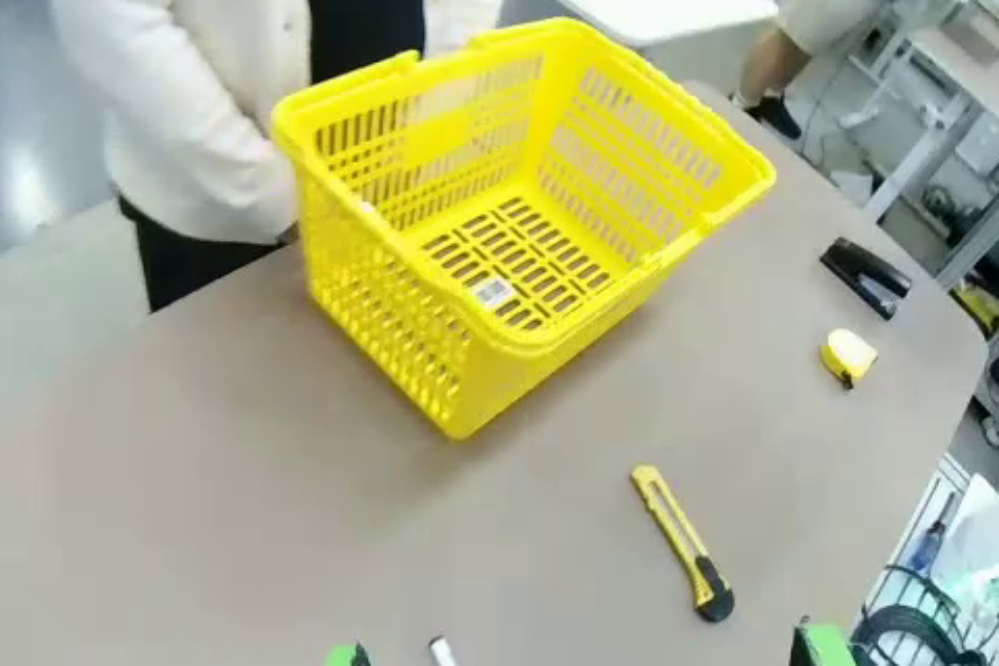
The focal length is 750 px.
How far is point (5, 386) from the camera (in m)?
1.326
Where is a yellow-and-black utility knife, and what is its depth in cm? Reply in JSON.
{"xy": [712, 598], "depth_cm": 58.7}
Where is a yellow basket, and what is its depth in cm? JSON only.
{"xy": [504, 192], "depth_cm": 75.2}
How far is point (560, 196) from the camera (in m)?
0.754
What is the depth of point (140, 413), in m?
0.515
